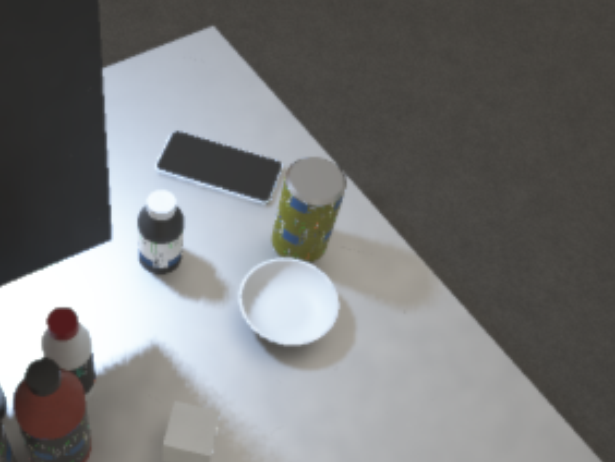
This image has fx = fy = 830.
The cube at x=190, y=436 nearer to the lens than the phone at x=219, y=168? (yes/no) Answer: yes
Please identify which of the spot at x=299, y=240 and the spot at x=404, y=142 is nearest the camera. Answer: the spot at x=299, y=240
Find the distance between the spot at x=260, y=188 and the camera. Answer in cm. Answer: approximately 101.8 cm
